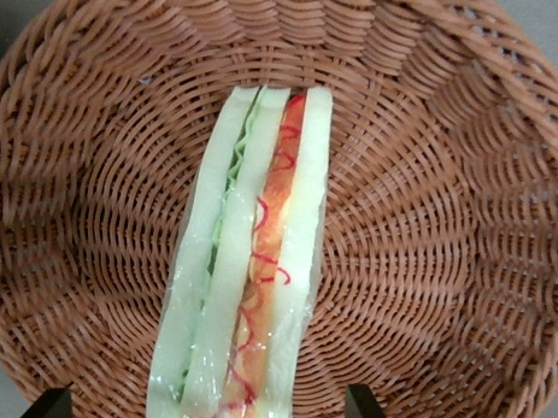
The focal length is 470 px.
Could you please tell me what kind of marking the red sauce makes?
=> It makes a thin, wavy, squiggly line.
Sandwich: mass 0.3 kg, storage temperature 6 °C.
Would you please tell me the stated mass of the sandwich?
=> 0.3 kg
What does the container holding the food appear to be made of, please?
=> It appears to be made of woven wicker or a similar wicker-like material.
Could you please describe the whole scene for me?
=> A long sandwich, seemingly in clear wrapping, lies in a round brown woven basket. It has pale bread, a green frilly filling and an orange-brown filling with red sauce on it. Two dark gripper tips show at the bottom edge of the view.
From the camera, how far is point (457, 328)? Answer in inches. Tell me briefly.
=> Somewhere near 10.1 in.
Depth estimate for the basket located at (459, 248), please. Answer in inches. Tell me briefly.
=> About 9.6 in from the camera.
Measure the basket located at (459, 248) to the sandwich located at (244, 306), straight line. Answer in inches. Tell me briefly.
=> ~5.3 in
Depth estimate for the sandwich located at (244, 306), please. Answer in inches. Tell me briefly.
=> 6.4 in.
